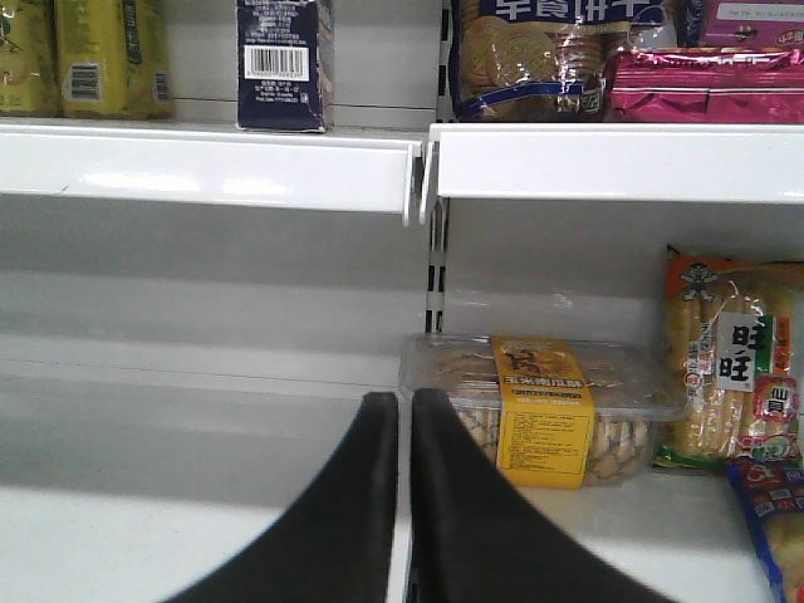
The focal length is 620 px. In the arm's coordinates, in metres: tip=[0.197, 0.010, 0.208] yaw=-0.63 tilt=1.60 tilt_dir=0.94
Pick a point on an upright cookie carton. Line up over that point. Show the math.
Upright cookie carton: pixel (285, 64)
Going straight down, the gripper lands: below the image
Offset right in the image ≈ -0.055 m
Offset up in the image ≈ 0.218 m
Image right, in the arm's axes = (cos(yaw), sin(yaw)) = (cos(-0.63), sin(-0.63)) = (0.808, -0.589)
Image up, in the arm's axes = (-sin(yaw), cos(yaw)) = (0.589, 0.808)
Move = offset right × image right + offset up × image up = -0.055 × (0.808, -0.589) + 0.218 × (0.589, 0.808) = (0.084, 0.209) m
Goal = tip + move = (0.197, 0.010) + (0.084, 0.209) = (0.281, 0.219) m
Distance to move = √(0.084² + 0.209²) = 0.225 m
Lined up before the move (within 0.02 m)? 0.225 ≥ 0.02, so no
